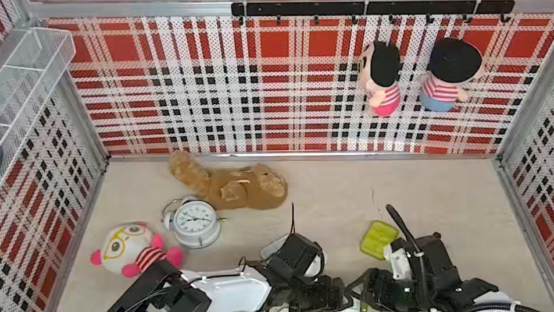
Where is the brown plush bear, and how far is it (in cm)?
(258, 187), 103.9 cm
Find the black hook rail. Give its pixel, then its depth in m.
(467, 8), 0.899 m
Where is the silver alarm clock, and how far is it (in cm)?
(194, 222), 104.7 cm
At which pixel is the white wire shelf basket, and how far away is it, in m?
(8, 109), 0.810 m
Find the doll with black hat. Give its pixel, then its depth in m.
(454, 62), 0.943 m
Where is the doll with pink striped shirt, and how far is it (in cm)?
(381, 66), 97.1 cm
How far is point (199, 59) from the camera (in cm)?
104.5
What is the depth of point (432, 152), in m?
1.262
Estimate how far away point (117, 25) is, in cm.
96.7
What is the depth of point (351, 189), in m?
1.160
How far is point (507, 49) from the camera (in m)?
1.026
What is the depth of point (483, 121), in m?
1.198
